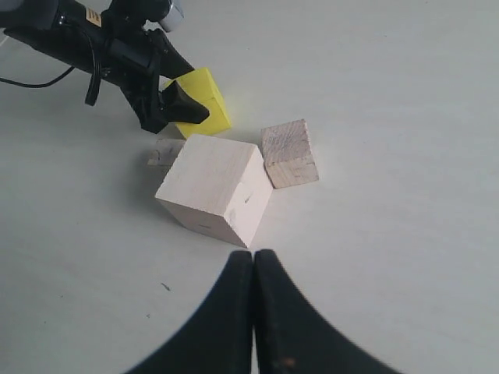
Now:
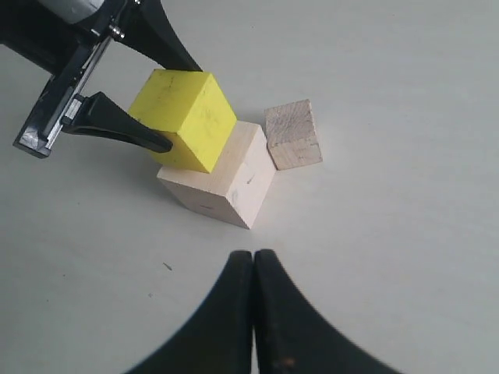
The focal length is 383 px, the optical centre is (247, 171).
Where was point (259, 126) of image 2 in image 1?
[256, 146]
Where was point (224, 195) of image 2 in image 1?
[221, 215]
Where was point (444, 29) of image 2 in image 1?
[436, 50]
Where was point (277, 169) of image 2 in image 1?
[275, 188]
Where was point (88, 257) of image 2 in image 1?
[86, 277]
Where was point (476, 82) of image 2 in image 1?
[468, 102]
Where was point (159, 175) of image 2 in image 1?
[157, 195]
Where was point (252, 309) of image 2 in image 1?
on the gripper
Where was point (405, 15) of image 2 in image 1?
[397, 37]
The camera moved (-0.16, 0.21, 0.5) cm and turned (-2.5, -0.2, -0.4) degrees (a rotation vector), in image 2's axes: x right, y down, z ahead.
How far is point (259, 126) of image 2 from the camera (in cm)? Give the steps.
Match in image 1: (256, 146)
Lens distortion: small
Corrected for the turn = (256, 146) rotated by (2.5, 0.2, 0.4) degrees = (258, 129)
Shift in y = 129 - 126 = 3 px, too small to triangulate
Depth ≈ 37.0 cm
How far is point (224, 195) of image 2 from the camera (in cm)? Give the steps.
Match in image 1: (221, 215)
Lens distortion: small
Corrected for the turn = (221, 215) rotated by (2.5, 0.2, 0.4) degrees = (222, 198)
Shift in y = 198 - 195 = 3 px, too small to triangulate
Depth ≈ 34.0 cm
